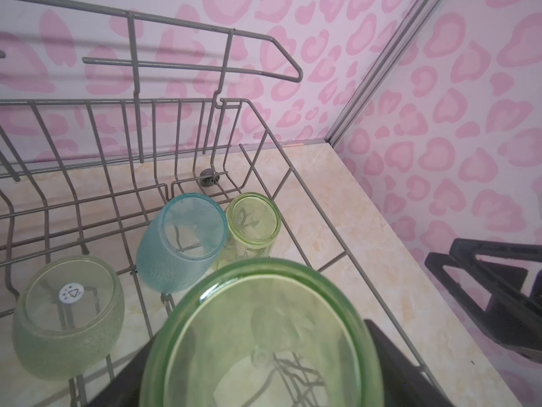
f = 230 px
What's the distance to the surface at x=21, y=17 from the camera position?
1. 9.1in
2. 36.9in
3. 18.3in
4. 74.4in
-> 1
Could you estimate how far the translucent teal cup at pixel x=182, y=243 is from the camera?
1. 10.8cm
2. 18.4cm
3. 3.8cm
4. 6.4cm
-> 2
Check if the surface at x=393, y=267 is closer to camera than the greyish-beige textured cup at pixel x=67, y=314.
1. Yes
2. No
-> 2
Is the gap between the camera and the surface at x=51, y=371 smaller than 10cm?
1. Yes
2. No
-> 2
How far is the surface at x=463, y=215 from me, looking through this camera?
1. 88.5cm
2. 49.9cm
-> 2
